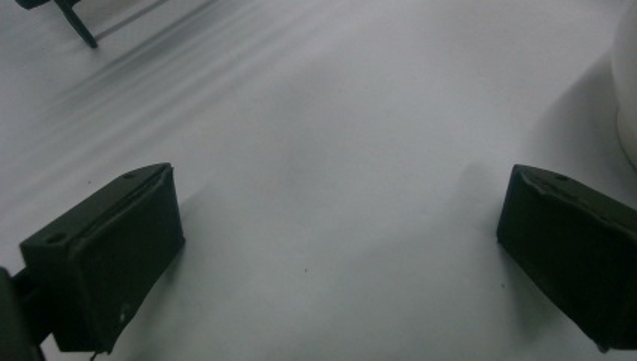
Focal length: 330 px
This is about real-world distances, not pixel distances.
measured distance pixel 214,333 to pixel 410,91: 10.2 cm
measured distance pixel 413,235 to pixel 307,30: 8.8 cm
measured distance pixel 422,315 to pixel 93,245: 8.1 cm
